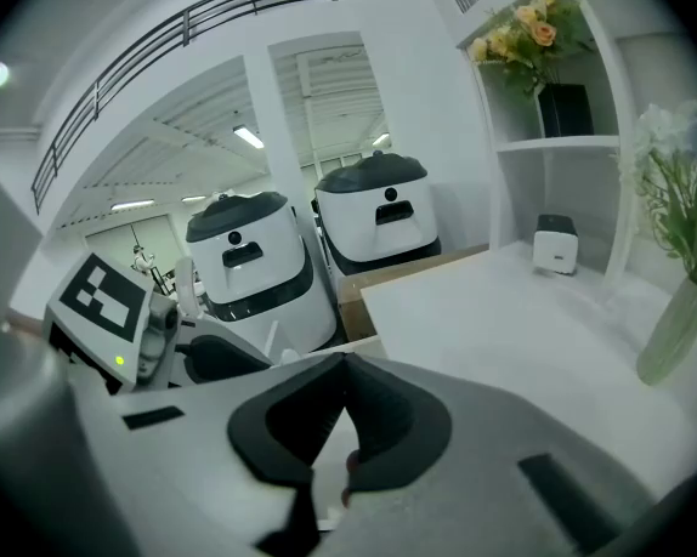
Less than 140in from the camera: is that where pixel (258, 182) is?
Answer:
No
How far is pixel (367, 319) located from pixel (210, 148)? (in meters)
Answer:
~4.215m
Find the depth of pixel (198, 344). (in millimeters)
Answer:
~139mm
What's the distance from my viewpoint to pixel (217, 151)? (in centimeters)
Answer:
~273.1cm
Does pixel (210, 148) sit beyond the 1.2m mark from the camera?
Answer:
Yes
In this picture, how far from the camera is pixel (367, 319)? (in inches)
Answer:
~22.1in
